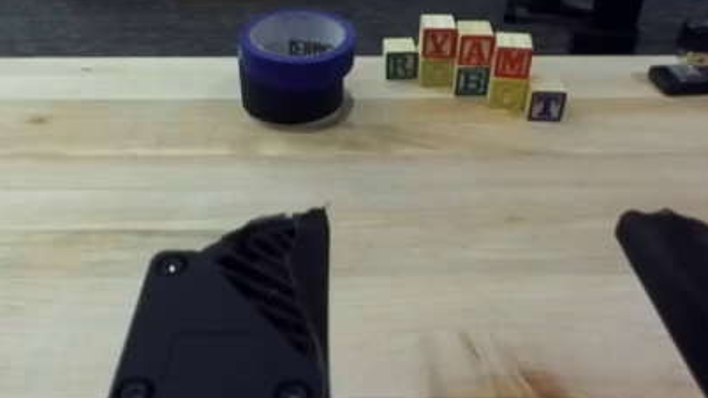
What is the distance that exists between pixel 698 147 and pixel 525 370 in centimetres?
29.4

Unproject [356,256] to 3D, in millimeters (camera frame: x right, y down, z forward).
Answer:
(2, 38, 427)

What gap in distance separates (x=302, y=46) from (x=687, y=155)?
33.4cm

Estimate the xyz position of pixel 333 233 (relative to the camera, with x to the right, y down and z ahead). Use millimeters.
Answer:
(-14, 24, 443)

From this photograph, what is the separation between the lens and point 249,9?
305.7cm

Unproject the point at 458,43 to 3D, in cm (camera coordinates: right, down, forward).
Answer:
(9.3, -13.8, 56.9)

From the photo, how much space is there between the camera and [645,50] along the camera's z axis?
247.2 cm

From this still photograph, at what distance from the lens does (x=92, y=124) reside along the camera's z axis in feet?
1.802

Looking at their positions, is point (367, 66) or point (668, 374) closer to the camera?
point (668, 374)

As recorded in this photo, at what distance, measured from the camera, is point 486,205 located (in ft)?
1.549

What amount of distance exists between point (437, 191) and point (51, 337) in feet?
0.913

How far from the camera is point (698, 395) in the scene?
1.145 ft

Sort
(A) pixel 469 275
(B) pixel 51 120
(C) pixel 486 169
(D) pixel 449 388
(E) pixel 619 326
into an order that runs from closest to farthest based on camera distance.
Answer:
(D) pixel 449 388 → (E) pixel 619 326 → (A) pixel 469 275 → (C) pixel 486 169 → (B) pixel 51 120

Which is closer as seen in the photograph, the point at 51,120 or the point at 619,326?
the point at 619,326

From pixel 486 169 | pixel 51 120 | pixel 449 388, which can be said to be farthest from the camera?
pixel 51 120

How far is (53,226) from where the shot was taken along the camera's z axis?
44.2 cm

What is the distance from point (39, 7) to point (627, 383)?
11.022 ft

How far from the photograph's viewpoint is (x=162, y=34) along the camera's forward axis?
9.294ft

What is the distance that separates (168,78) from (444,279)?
1.170 feet

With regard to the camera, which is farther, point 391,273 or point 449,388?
point 391,273

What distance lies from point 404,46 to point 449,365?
344mm

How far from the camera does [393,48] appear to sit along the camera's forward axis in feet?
1.996

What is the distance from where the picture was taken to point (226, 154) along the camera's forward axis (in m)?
0.517
